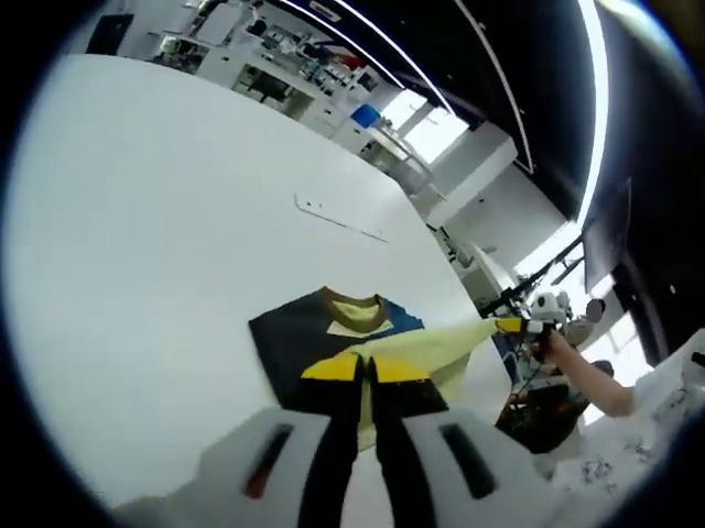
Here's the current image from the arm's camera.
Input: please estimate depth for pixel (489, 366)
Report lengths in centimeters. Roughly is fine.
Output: 60
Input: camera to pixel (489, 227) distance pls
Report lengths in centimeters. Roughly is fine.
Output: 458
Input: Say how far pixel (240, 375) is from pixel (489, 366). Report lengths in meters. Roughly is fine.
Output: 0.70
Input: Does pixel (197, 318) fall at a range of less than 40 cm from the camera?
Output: yes
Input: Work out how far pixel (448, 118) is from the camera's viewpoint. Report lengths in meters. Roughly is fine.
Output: 5.13
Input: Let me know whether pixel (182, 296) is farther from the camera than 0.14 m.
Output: yes
